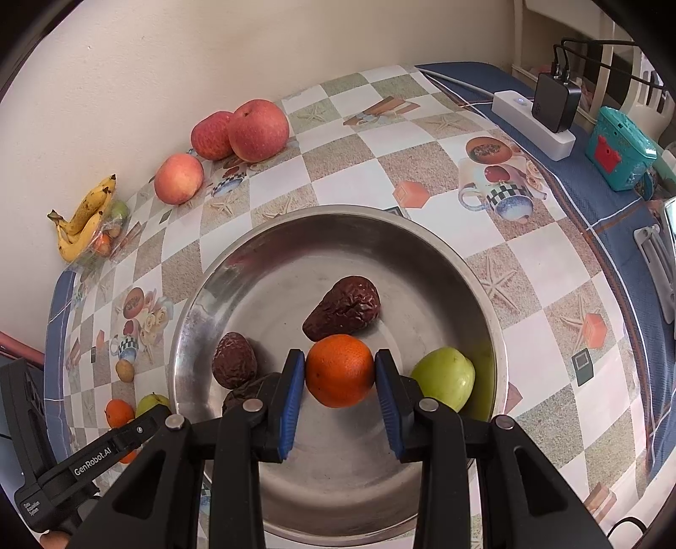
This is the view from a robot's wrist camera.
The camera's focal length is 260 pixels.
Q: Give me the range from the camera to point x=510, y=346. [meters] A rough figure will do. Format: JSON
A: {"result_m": 0.15}
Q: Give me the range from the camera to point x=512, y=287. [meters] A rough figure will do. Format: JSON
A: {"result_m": 0.16}
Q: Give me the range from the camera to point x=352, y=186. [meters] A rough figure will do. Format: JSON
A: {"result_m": 0.22}
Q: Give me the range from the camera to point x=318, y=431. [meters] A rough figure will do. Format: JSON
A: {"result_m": 0.16}
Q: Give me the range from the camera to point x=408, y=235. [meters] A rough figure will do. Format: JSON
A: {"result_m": 0.16}
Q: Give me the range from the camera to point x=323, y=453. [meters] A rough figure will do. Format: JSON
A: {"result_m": 0.15}
